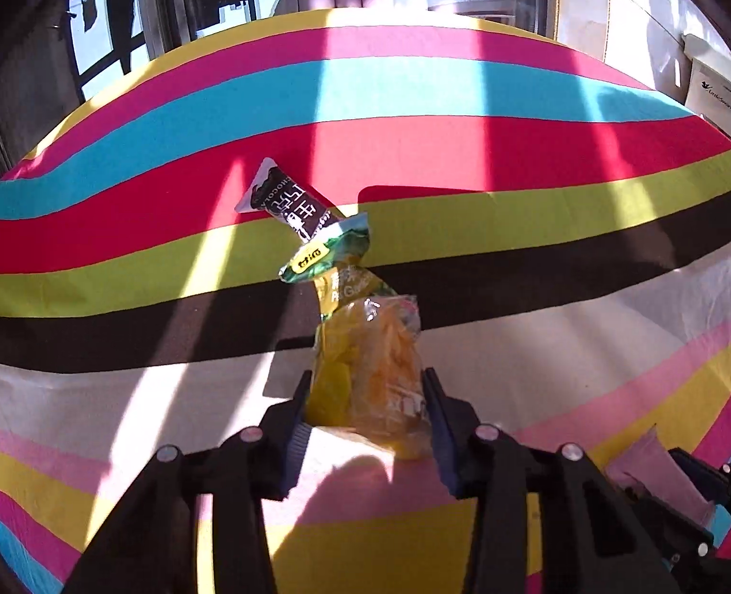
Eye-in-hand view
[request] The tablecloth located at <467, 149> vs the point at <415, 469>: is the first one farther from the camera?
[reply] Yes
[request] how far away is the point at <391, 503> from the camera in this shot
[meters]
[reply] 0.095 m
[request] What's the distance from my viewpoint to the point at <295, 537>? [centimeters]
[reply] 8.6 cm
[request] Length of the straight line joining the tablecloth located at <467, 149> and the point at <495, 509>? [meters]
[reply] 0.208 m
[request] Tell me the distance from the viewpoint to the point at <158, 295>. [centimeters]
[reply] 16.1 cm
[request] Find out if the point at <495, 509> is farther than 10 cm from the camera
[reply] No
